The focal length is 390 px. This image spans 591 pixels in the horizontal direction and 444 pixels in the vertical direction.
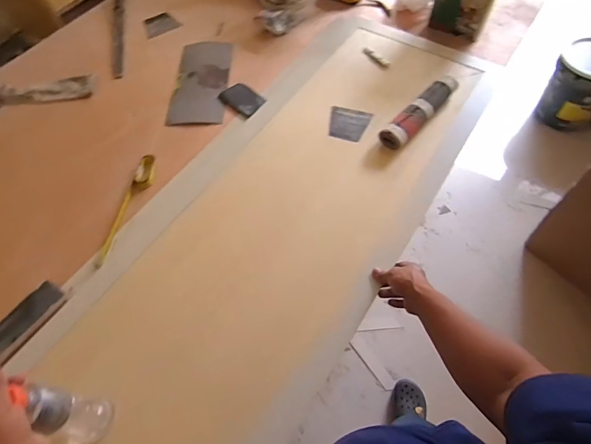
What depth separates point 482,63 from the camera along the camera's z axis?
1029mm

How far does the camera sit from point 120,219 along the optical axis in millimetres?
843

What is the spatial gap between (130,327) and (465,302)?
4.413ft

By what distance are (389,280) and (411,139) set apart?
0.361 metres

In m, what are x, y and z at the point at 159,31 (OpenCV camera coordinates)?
(-0.398, -0.561, 1.166)

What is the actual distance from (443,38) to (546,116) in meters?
1.107

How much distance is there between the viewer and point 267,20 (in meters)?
1.132

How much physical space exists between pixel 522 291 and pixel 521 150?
2.855 feet

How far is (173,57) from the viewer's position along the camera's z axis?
1102 mm

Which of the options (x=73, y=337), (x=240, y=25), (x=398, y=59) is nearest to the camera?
(x=73, y=337)

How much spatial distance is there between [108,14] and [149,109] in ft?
1.433

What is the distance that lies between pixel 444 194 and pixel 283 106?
1.067 meters

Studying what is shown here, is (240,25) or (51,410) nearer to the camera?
(51,410)

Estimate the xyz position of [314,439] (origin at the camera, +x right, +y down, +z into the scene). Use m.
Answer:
(0.067, 0.731, 1.293)

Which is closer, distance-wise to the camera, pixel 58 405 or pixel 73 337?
pixel 58 405

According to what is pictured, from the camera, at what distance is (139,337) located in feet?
2.264

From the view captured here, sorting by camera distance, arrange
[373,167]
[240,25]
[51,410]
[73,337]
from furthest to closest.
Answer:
1. [240,25]
2. [373,167]
3. [73,337]
4. [51,410]

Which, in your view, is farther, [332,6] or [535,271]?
[535,271]

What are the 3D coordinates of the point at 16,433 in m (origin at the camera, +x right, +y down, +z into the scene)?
(-0.298, 0.227, 0.429)

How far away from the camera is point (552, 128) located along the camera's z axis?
1.873 meters

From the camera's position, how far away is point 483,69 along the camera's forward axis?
101.9 cm

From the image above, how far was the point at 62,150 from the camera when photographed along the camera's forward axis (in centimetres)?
98.7

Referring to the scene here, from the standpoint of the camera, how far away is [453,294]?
158.7 centimetres
